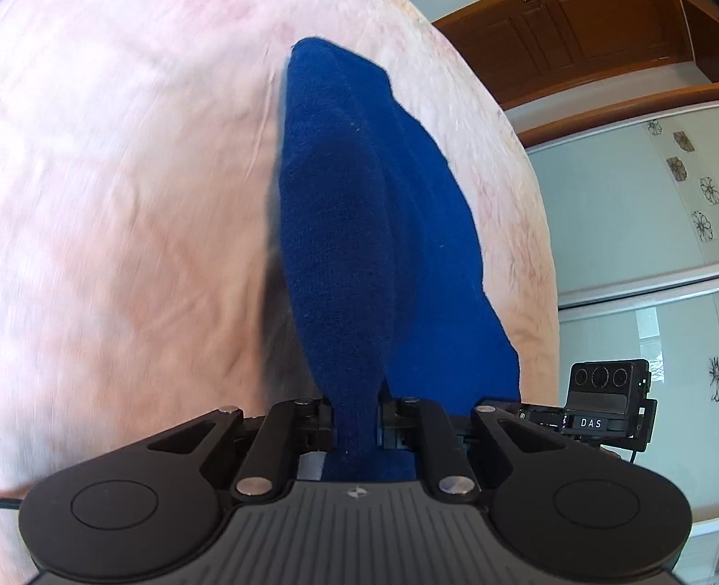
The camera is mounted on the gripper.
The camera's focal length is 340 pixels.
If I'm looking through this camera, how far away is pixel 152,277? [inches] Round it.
4 in.
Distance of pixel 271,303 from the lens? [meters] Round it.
0.15 m.
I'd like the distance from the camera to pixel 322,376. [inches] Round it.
5 in.
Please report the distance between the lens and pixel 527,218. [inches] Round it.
22 in.
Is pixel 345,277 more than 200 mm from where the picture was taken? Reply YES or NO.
NO.
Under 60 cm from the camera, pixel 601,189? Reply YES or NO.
NO.
